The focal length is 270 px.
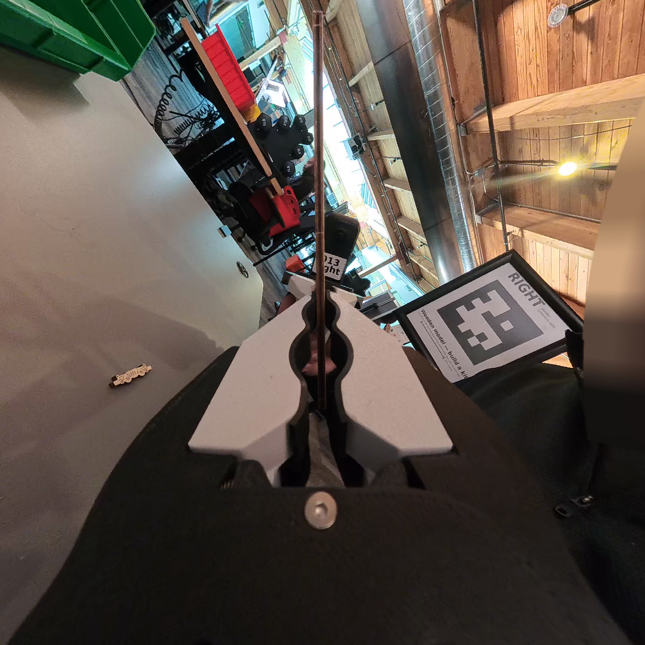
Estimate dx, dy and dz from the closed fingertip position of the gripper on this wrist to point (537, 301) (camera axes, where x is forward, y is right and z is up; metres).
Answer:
(0.434, 0.466, 0.031)

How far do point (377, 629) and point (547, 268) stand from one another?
4908 mm

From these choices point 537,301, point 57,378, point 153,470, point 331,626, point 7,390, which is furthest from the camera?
point 537,301

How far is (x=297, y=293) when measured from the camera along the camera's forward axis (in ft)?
0.763

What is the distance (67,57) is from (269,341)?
0.370 meters

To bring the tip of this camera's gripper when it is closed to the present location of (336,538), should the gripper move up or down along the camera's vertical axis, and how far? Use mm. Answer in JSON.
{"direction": "down", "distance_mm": 52}

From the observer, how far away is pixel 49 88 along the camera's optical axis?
0.840 feet

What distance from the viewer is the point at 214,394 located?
77 millimetres

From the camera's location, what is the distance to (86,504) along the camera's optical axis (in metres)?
0.131

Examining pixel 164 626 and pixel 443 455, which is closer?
pixel 164 626

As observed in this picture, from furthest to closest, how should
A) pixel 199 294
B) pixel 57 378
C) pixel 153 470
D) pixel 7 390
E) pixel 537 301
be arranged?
pixel 537 301, pixel 199 294, pixel 57 378, pixel 7 390, pixel 153 470

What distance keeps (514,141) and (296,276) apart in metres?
4.385

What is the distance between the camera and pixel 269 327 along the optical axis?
0.104m

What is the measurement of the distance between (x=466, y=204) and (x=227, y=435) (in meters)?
4.485

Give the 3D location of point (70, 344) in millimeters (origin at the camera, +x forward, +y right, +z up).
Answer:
(160, -149, -13)

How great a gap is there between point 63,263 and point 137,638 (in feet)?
0.732

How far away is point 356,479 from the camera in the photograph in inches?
12.13

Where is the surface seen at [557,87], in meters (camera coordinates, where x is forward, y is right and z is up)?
(2.563, 2.225, 2.222)

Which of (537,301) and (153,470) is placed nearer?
(153,470)

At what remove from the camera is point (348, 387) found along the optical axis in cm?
7.9

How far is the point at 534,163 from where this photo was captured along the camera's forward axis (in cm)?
312.7

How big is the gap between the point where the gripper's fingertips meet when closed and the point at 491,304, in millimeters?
603

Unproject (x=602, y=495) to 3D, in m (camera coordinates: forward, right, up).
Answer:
(0.203, 0.210, -0.130)

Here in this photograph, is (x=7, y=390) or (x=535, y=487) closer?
(x=535, y=487)

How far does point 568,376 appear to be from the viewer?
333mm

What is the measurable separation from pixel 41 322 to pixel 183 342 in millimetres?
107

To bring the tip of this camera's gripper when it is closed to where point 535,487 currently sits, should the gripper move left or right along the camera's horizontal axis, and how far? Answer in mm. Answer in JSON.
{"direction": "right", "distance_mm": 44}
